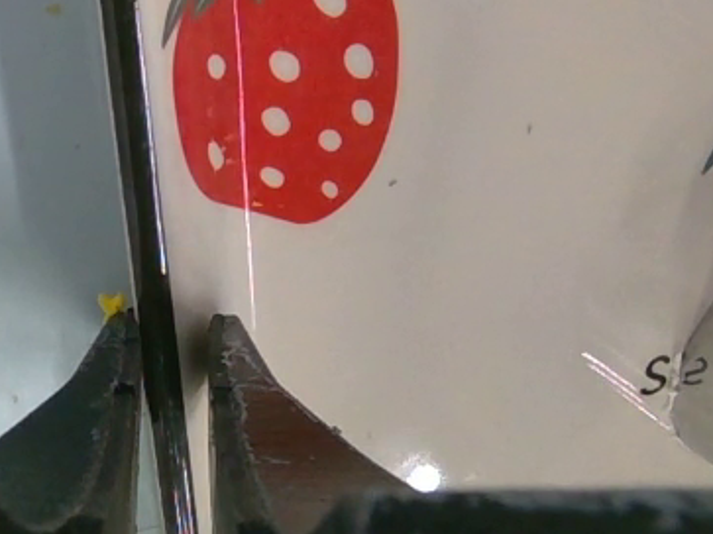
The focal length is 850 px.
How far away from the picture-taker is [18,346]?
0.459 ft

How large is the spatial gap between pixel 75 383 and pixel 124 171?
43 mm

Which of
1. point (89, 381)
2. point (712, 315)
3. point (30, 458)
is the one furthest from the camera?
point (712, 315)

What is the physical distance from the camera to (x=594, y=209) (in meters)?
0.186

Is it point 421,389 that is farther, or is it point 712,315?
point 712,315

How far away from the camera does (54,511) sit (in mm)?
67

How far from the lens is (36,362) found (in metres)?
0.143

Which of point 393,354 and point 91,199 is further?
point 393,354

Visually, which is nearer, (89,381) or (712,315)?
(89,381)

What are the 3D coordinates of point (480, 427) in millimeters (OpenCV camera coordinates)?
(26, 36, 199)

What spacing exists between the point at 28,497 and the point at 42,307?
0.074 meters

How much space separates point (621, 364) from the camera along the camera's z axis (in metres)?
0.212

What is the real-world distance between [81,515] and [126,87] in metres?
0.082

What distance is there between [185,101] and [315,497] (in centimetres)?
7.9

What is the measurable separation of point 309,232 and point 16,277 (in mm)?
53

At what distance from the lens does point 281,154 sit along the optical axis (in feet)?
0.480

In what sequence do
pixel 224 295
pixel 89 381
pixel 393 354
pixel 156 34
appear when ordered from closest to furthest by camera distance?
pixel 89 381
pixel 156 34
pixel 224 295
pixel 393 354

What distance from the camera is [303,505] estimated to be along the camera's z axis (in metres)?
0.073

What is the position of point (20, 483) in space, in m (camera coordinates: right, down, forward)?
(-0.031, 0.020, 0.074)

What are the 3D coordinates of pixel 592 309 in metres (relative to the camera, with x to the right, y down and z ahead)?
(0.050, 0.009, 0.199)

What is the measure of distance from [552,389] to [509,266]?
0.038m

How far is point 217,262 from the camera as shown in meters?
0.150

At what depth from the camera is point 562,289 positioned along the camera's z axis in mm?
192
